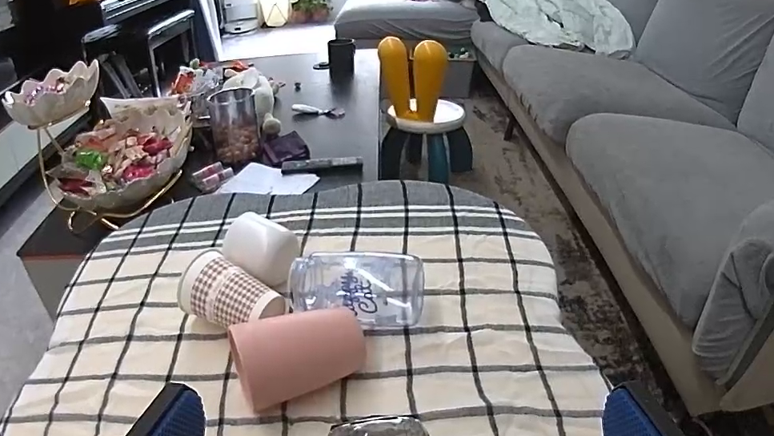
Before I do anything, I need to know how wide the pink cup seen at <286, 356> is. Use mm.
66 mm
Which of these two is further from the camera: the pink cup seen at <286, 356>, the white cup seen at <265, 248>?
The white cup
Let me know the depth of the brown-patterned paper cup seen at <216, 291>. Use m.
0.435 m
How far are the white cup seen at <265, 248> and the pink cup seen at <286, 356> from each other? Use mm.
155 mm
